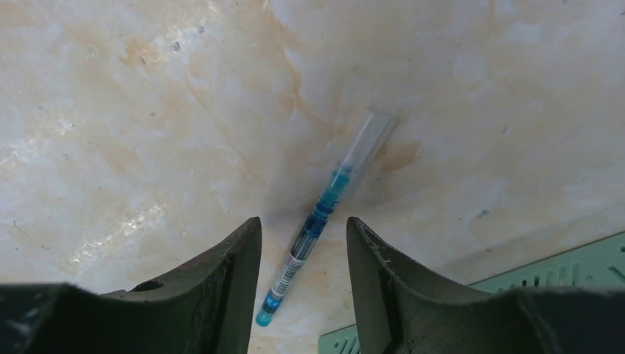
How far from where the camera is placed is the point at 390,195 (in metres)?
0.154

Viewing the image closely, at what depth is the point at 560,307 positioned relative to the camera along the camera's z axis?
32mm

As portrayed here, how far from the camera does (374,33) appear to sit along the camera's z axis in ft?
0.389

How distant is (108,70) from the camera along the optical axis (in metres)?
0.125

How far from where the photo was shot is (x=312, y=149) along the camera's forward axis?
0.465 feet

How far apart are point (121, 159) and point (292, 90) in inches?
3.35

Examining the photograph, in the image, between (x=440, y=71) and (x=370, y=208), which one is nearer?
(x=440, y=71)

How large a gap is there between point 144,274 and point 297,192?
104 mm

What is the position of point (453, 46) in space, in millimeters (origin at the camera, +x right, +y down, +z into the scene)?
(54, -50, 121)

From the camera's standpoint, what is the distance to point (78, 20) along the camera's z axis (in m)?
0.116

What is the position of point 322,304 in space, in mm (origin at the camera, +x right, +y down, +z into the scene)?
(6, 76, 191)

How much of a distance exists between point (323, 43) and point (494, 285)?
0.158 meters

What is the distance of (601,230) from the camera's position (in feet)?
0.538

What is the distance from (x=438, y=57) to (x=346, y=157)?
54 mm

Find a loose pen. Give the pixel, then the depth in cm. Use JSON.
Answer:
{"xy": [332, 185], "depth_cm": 14.3}

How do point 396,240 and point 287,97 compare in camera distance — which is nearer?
point 287,97

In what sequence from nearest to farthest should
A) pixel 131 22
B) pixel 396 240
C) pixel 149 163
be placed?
pixel 131 22 < pixel 149 163 < pixel 396 240

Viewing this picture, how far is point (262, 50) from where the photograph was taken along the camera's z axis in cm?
12.1
